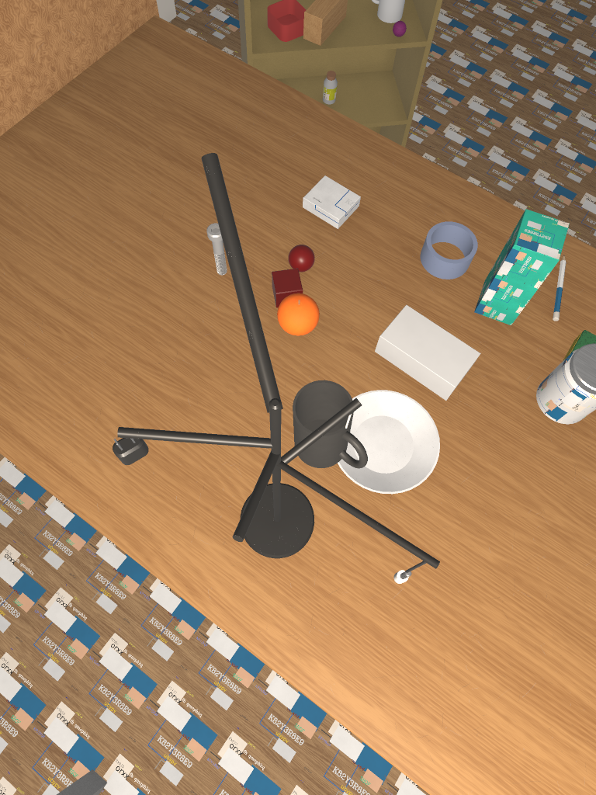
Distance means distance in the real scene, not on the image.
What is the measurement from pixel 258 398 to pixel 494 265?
0.466 m

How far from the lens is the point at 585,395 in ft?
2.744

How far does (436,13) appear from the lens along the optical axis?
1.609m

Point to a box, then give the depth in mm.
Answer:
[426, 352], 919 mm

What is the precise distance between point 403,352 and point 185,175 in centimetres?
57.3

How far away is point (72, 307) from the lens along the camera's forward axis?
3.265 ft

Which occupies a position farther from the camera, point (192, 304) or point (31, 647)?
point (31, 647)

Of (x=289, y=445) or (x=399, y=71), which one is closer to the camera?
(x=289, y=445)

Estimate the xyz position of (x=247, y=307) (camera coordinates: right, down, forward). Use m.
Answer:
(-0.039, -0.069, 0.435)

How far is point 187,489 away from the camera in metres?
0.876

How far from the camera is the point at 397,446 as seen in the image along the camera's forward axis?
90.9 cm

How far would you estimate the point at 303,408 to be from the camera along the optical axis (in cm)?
70.6

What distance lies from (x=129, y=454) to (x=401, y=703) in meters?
0.527

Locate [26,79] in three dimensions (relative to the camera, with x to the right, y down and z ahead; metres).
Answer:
(-0.537, -0.629, 1.125)

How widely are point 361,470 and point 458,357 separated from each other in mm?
242

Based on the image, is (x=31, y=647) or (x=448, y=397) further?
(x=31, y=647)

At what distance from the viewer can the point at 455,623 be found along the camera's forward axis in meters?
0.812

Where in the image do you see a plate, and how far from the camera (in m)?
(392, 442), 0.911 m

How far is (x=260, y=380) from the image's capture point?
441 mm
